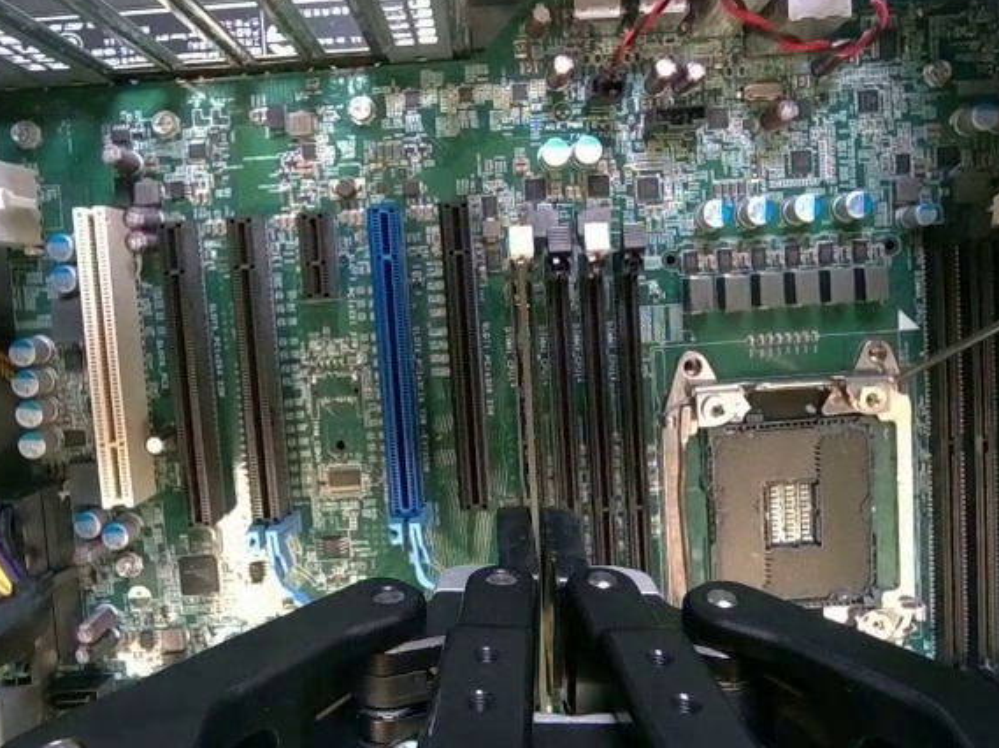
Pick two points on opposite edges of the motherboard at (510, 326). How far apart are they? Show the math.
Physical size: about 27.1 cm
Edge pixels: (31, 341), (926, 314)
Size in the image = sqrt((926 - 31)^2 + (341 - 314)^2) = 895 px
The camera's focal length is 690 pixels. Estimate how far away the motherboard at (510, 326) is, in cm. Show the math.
Depth = focal length * physical size / size in the image = 690 * 27.1 / 895 = 20.9 cm
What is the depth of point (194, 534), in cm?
21.5
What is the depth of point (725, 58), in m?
0.205
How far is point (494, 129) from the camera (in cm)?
20.7
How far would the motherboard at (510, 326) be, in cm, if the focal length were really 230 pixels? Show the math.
Depth = focal length * physical size / size in the image = 230 * 27.1 / 895 = 7.0 cm
